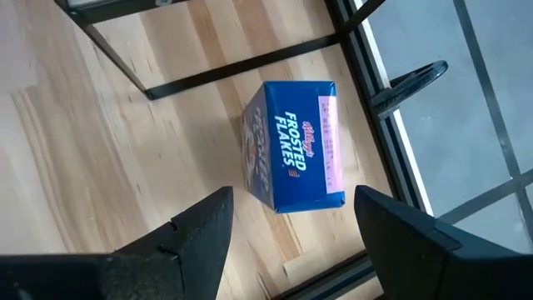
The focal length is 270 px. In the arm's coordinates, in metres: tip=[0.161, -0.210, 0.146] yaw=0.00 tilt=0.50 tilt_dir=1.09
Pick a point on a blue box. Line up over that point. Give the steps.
Blue box: at (291, 150)
Spot straight below the gripper: (274, 190)
Gap right in the picture ≈ 0.010 m
Gap up in the picture ≈ 0.021 m
Picture right, in the arm's axes = (cos(yaw), sin(yaw)) = (cos(0.00), sin(0.00)) = (1.000, 0.000)
Picture up, in the arm's axes = (-sin(yaw), cos(yaw)) = (0.000, 1.000)
Move = gap right · picture right + gap up · picture up = 0.010 · (1.000, 0.000) + 0.021 · (0.000, 1.000) = (0.010, 0.021) m
Goal = tip + move = (0.161, -0.210) + (0.010, 0.021) = (0.171, -0.189) m
Length of the move = √(0.010² + 0.021²) = 0.023 m
Already lined up (within 0.02 m)? 0.023 ≥ 0.02, so no
